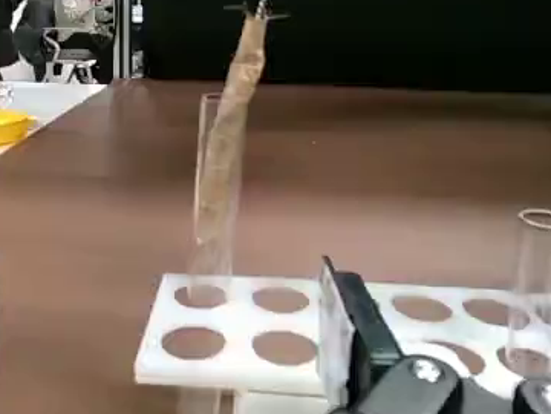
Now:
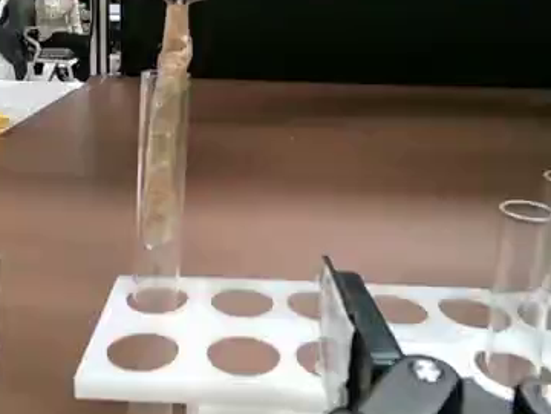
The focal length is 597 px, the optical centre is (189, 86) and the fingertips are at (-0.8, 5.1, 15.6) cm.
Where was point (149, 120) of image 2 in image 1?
[211, 125]
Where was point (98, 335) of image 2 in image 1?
[152, 326]
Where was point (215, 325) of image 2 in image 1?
[257, 320]
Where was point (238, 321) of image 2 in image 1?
[278, 316]
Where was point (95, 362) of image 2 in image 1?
[151, 350]
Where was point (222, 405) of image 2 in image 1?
[266, 392]
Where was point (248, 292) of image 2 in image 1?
[286, 289]
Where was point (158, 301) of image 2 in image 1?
[207, 296]
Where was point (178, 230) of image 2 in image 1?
[233, 230]
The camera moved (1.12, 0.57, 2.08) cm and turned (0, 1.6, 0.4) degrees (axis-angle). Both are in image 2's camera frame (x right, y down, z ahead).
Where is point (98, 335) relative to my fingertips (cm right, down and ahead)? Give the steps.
Match in image 1: (152, 326)
Lens distortion: small
Corrected for the turn = (152, 326) rotated by (0, -1.6, -0.4) degrees = (137, 327)
Shift in x = 137 - 98 = 39 px
Pixels from centre = 137 - 189 = -52 px
Depth = (focal length * move right - pixels from centre * move ahead) / shift = (597 * 1.12 - (-52) * 2.08) / 39 = (668.64 - (-108.16)) / 39 = 776.8 / 39 = 19.9 cm
Right of the camera = (x - centre x) * depth / focal length = (98 - 189) * 19.9 / 597 = -3.0 cm
Down from the camera = (y - centre y) * depth / focal length = (335 - 86) * 19.9 / 597 = 8.3 cm
Offset = (right, down, depth) - fingertips = (-3.0, 8.3, 19.9) - (-0.8, 5.1, 15.6) = (-2.2, 3.2, 4.3) cm
If I closed now, would that point be between the fingertips? no
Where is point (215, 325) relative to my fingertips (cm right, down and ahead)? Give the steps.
Match in image 1: (257, 320)
Lens distortion: small
Corrected for the turn = (257, 320) rotated by (0, -1.6, -0.4) degrees = (242, 319)
Shift in x = 242 - 215 = 27 px
Pixels from centre = 242 - 189 = 53 px
Depth = (focal length * move right - pixels from centre * move ahead) / shift = (597 * 1.12 - 53 * 2.08) / 27 = (668.64 - 110.24) / 27 = 558.4 / 27 = 20.7 cm
Right of the camera = (x - centre x) * depth / focal length = (215 - 189) * 20.7 / 597 = 0.9 cm
Down from the camera = (y - centre y) * depth / focal length = (325 - 86) * 20.7 / 597 = 8.3 cm
Offset = (right, down, depth) - fingertips = (0.9, 8.3, 20.7) - (-0.8, 5.1, 15.6) = (1.7, 3.2, 5.1) cm
If I closed now, would that point be between the fingertips? no
